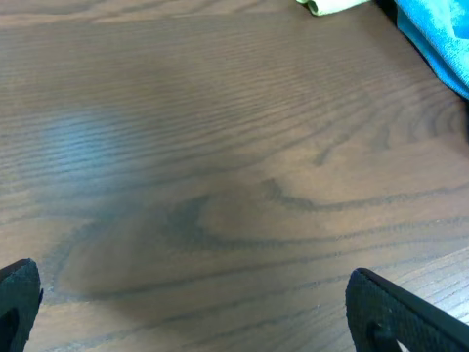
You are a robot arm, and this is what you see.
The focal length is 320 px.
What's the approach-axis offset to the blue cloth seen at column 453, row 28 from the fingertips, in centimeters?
The gripper's remaining advance to be level with the blue cloth is 29.3 cm.
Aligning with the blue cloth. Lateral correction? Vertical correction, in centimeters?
Aiming the tool tip at the blue cloth without moving forward requires 27.3 cm to the right and 7.4 cm up.
